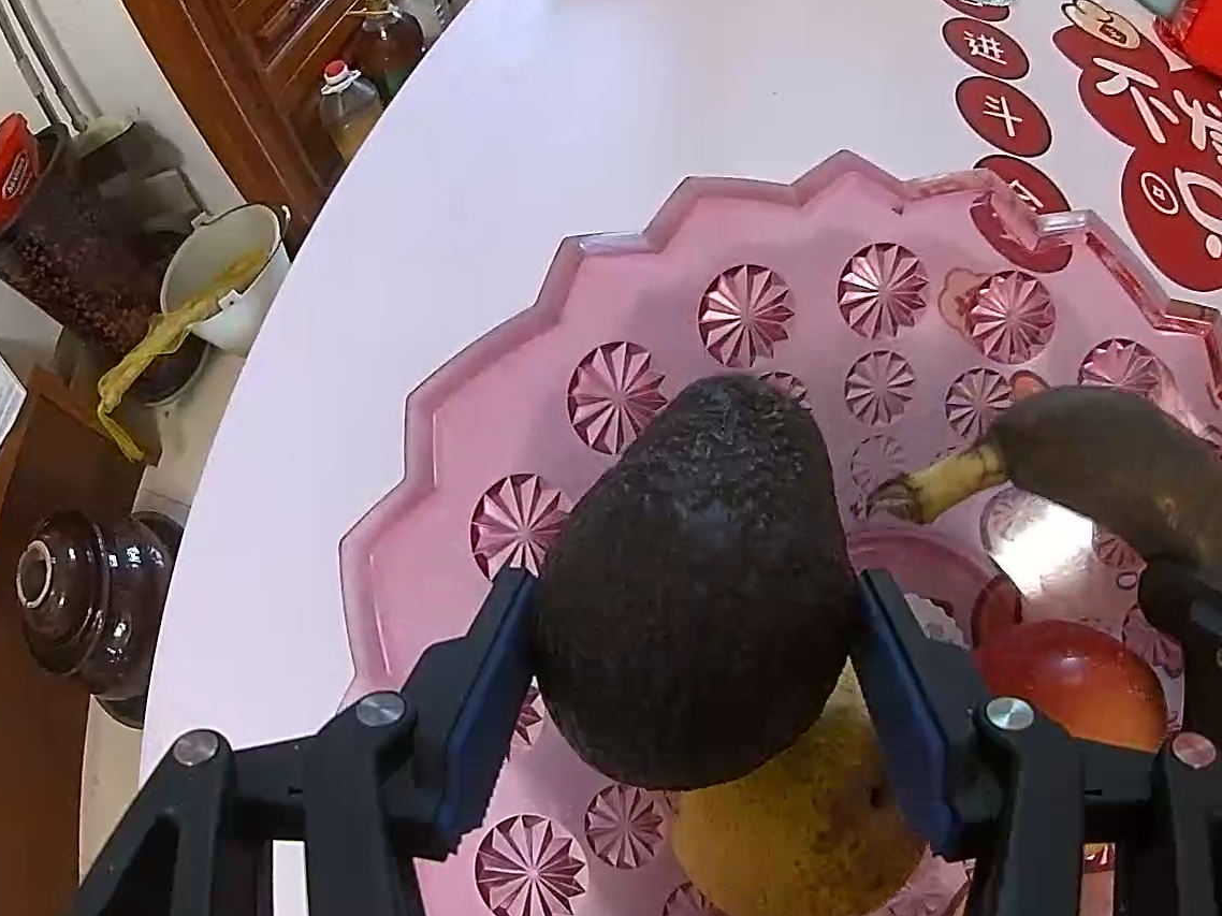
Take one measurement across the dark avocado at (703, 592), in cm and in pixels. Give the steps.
Physical span ≈ 5.5 cm
Edge pixels: (590, 489), (825, 703)
Apparent span = sqrt((825 - 590)^2 + (703 - 489)^2) = 318 px
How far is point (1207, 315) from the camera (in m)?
0.160
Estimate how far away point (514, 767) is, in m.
0.140
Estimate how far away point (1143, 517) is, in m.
0.133
